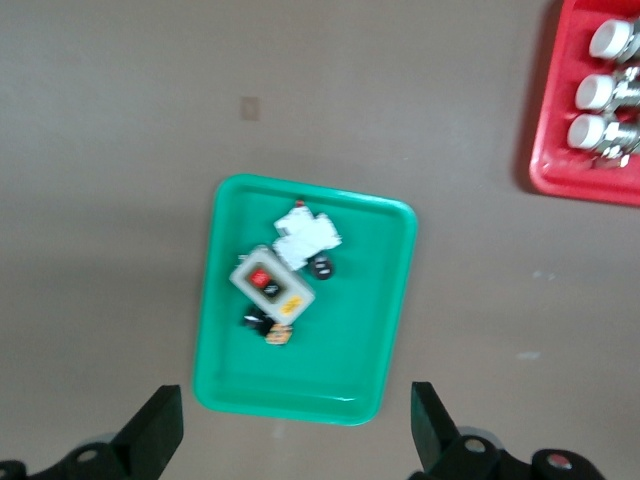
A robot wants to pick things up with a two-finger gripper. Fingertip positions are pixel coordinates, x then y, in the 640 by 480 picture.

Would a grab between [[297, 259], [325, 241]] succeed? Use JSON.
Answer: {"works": false, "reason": "slips"}

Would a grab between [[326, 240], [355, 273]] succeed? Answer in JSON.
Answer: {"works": false, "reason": "slips"}

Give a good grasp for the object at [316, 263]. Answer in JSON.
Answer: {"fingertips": [[303, 267], [339, 258]]}

